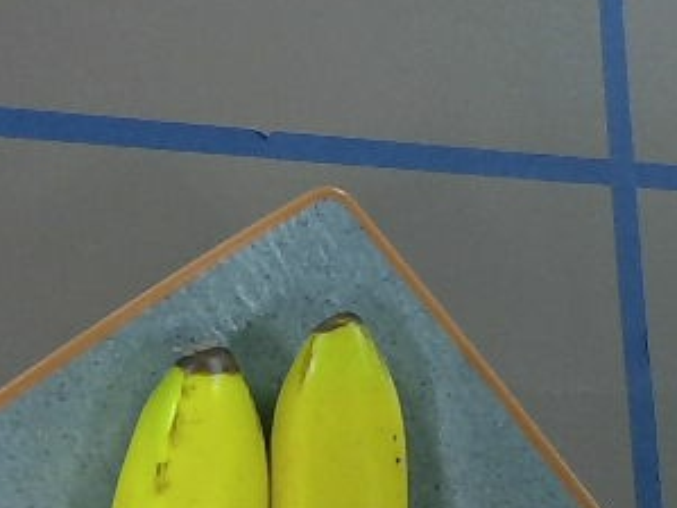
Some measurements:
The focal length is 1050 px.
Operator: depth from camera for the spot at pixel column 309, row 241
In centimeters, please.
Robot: 29.2
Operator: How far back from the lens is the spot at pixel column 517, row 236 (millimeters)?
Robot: 376
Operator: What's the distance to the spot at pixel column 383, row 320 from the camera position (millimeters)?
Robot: 293
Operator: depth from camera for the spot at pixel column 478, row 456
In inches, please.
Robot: 11.5
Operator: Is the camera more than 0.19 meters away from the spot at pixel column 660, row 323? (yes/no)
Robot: yes
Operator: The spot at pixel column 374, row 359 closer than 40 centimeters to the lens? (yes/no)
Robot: yes
